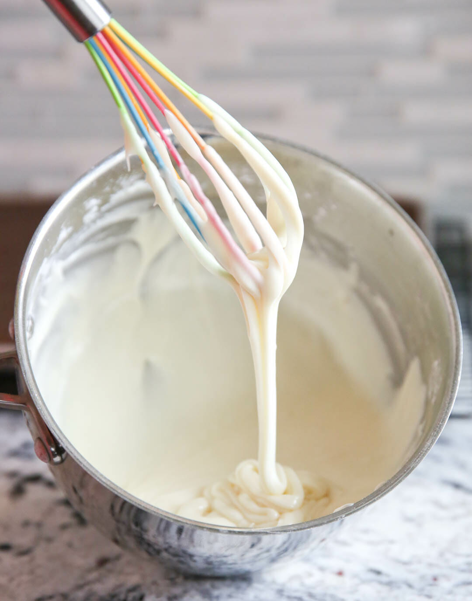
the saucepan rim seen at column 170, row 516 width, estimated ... 19 centimetres
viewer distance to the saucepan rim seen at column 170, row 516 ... 42 centimetres
